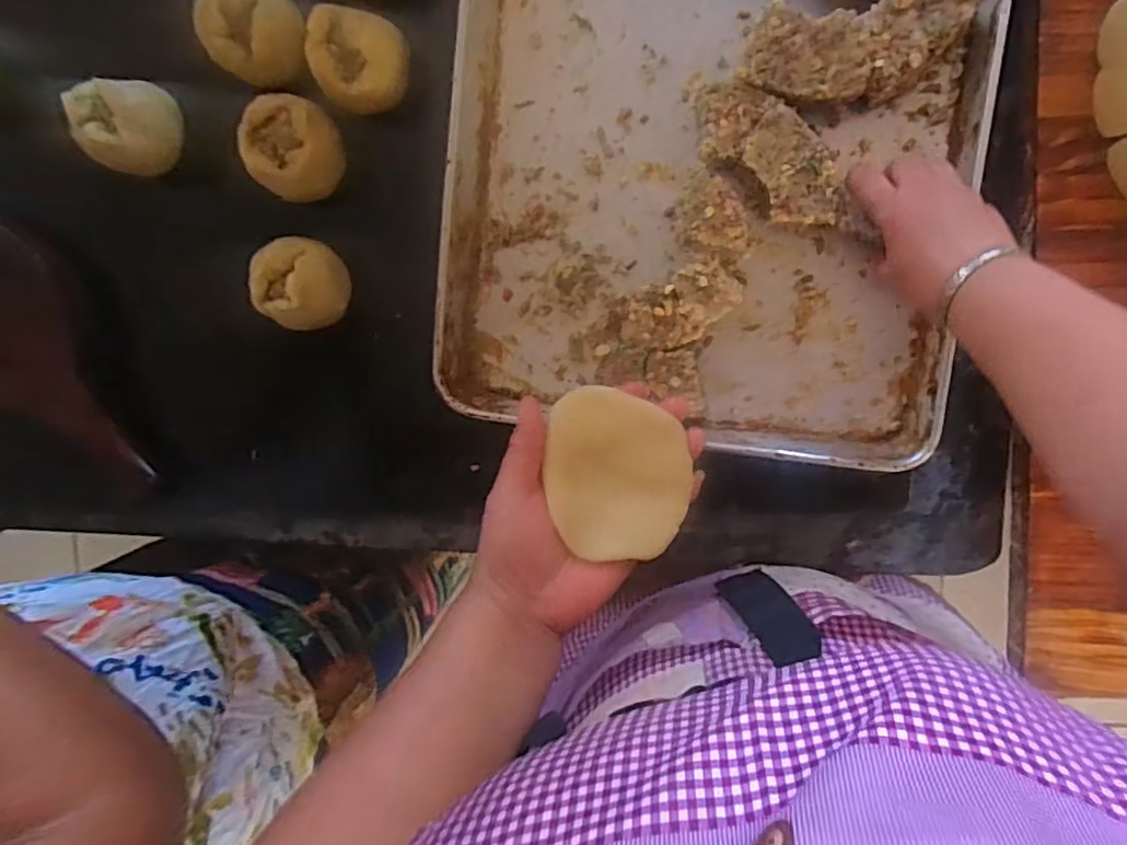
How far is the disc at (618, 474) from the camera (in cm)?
40.0
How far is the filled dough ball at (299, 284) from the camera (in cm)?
53.7
